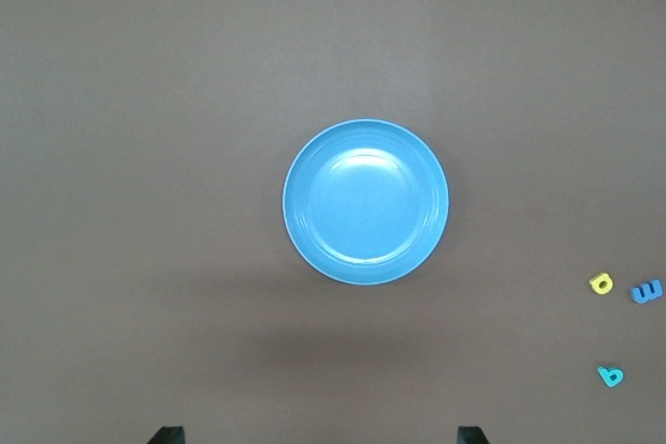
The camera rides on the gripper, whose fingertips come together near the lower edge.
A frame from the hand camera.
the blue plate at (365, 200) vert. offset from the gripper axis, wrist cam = 0.102 m up.
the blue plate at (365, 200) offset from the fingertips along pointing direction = 0.412 m.
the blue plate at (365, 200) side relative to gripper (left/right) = Right.
